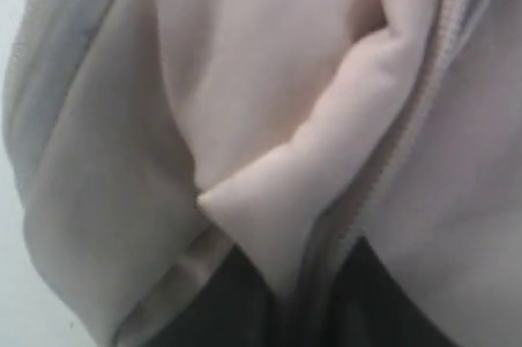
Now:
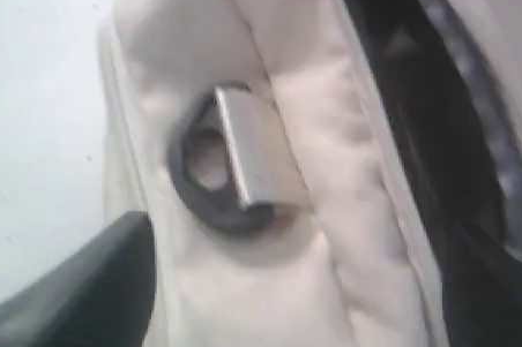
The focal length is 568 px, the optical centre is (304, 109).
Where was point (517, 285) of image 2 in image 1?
on the gripper
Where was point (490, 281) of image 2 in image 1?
on the gripper
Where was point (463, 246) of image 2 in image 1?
on the gripper
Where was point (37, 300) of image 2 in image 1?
on the gripper
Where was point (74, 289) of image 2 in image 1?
on the gripper
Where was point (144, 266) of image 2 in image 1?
on the gripper
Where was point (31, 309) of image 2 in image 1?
on the gripper
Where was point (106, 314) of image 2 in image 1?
on the gripper
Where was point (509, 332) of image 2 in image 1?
on the gripper
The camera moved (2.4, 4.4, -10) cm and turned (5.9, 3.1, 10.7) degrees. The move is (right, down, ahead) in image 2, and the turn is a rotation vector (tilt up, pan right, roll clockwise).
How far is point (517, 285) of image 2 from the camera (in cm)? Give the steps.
Same point in image 1: it moves with the camera, so can't triangulate
Estimated depth: about 9.2 cm
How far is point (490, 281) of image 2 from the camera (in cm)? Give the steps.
Same point in image 1: it moves with the camera, so can't triangulate
Estimated depth: about 9.3 cm
